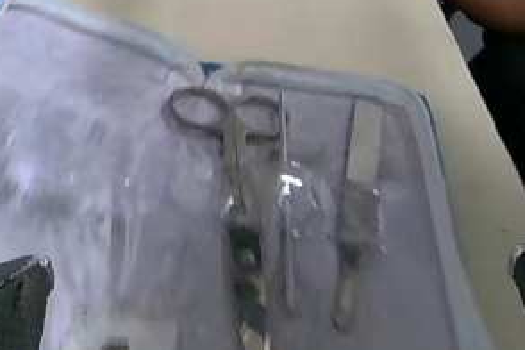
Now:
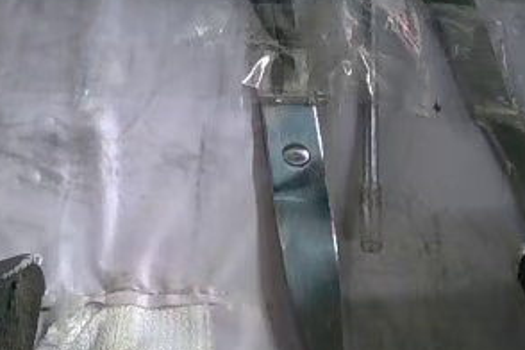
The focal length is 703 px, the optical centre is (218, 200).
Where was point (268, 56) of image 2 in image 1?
[232, 199]
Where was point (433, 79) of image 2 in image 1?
[327, 229]
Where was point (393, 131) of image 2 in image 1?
[298, 253]
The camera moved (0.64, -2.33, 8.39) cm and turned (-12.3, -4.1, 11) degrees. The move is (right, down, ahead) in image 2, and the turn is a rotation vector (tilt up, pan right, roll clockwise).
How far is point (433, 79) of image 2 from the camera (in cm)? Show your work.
Match in image 1: (327, 229)
Lens distortion: small
Corrected for the turn = (327, 229) rotated by (12.3, 4.1, -11) degrees = (370, 50)
Parallax in x = 370 - 433 = -63 px
Pixels from centre = 370 - 218 = 152 px
Depth = (focal length * move right - pixels from centre * move ahead) / parallax = (703 * 0.64 - 152 * 8.39) / (-63) = (449.92 - 1275.28) / (-63) = -825.36 / (-63) = 13.1 cm
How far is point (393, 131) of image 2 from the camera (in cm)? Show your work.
Match in image 1: (298, 253)
Lens distortion: small
Corrected for the turn = (298, 253) rotated by (12.3, 4.1, -11) degrees = (345, 80)
Parallax in y = 80 - 131 = -51 px
Pixels from centre = 80 - 200 = -120 px
Depth = (focal length * move down - pixels from centre * move ahead) / parallax = (703 * (-2.33) - (-120) * 8.39) / (-51) = (-1637.99 - (-1006.8)) / (-51) = -631.19 / (-51) = 12.4 cm
